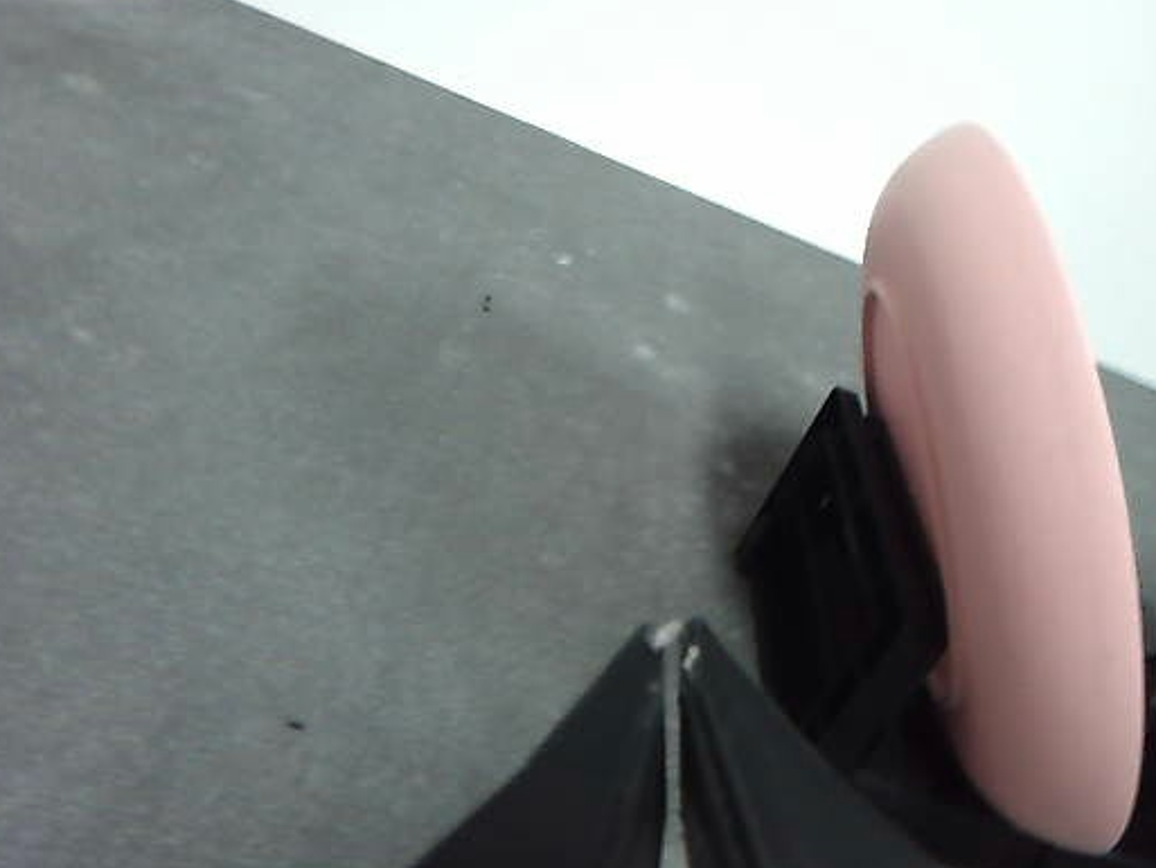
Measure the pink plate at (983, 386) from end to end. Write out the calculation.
Real size ≈ 17.5 cm
Edges: (929, 143), (1087, 851)
Apparent size = √((1087 - 929)² + (851 - 143)²) = 725 px
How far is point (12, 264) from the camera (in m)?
0.346
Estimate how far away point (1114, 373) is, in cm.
78.1
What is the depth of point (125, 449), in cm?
29.8
